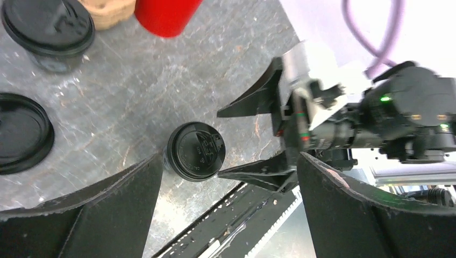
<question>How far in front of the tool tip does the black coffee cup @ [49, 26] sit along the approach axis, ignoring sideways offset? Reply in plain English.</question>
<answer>Around 186mm forward.</answer>
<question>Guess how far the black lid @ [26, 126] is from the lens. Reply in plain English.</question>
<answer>Its depth is about 284mm.</answer>
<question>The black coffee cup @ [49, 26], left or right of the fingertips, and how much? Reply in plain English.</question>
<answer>Probably 210mm left.</answer>
